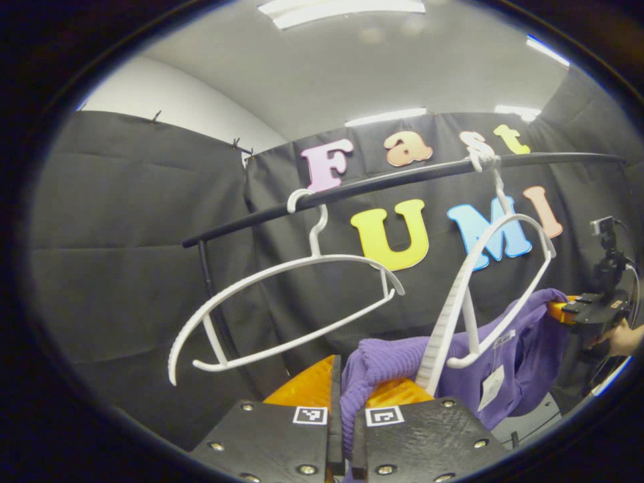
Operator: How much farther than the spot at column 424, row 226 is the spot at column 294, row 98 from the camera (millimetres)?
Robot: Behind the spot at column 424, row 226, at a greater camera distance, sits the spot at column 294, row 98, by 960 mm.
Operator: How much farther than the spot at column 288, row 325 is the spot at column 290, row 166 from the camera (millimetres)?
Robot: Behind the spot at column 288, row 325, at a greater camera distance, sits the spot at column 290, row 166, by 190 mm.
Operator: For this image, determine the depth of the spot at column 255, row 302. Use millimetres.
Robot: The camera is separated from the spot at column 255, row 302 by 868 mm.
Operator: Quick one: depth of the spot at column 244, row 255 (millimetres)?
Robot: The spot at column 244, row 255 appears at a camera distance of 936 mm.
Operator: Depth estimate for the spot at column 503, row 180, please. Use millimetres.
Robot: The image puts the spot at column 503, row 180 at a depth of 698 mm.
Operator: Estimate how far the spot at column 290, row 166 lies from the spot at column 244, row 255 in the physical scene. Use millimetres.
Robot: The spot at column 290, row 166 lies at a distance from the spot at column 244, row 255 of about 577 mm.
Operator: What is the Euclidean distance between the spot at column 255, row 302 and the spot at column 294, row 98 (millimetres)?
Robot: The distance separating the spot at column 255, row 302 and the spot at column 294, row 98 is roughly 2203 mm.
